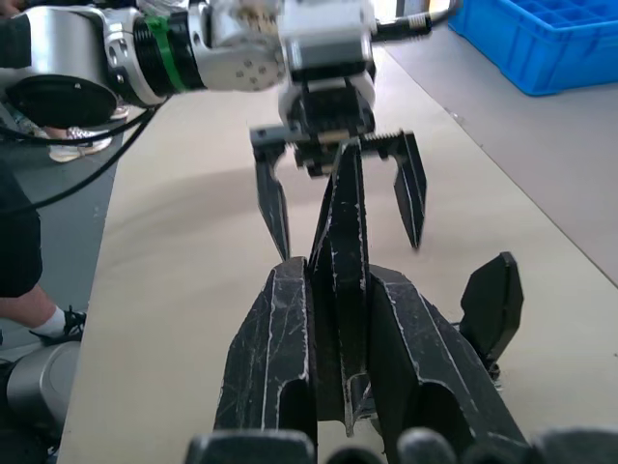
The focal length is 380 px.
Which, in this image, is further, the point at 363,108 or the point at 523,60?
the point at 523,60

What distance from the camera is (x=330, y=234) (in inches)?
3.00

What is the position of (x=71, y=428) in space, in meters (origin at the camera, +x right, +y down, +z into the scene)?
(-0.141, 0.119, 0.224)

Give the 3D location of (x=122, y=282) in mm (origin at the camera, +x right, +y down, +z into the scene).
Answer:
(-147, 42, 300)

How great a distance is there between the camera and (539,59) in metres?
0.44

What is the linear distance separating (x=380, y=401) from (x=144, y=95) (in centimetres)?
28.2

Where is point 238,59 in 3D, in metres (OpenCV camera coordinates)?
(-0.049, -0.123, 0.271)

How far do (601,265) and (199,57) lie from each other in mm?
333

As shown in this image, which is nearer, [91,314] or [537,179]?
[91,314]

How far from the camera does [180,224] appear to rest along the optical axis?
1.121 ft

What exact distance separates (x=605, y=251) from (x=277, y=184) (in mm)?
261

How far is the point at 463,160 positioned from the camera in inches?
14.86

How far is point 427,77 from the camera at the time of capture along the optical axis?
515mm

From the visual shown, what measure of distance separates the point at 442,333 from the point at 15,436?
387mm

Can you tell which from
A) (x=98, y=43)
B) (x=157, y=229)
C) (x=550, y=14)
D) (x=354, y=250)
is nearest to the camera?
(x=354, y=250)

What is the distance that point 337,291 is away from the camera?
7.7 centimetres

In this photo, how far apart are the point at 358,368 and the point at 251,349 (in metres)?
0.03

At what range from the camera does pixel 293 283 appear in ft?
0.25

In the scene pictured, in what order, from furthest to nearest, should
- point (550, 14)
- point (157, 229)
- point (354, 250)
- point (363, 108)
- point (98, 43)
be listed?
point (550, 14) > point (157, 229) > point (98, 43) > point (363, 108) > point (354, 250)

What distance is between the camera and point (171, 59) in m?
0.27

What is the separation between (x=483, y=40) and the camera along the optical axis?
0.55 meters

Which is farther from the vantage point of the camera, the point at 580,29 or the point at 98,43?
the point at 580,29

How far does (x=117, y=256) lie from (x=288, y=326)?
11.80 inches
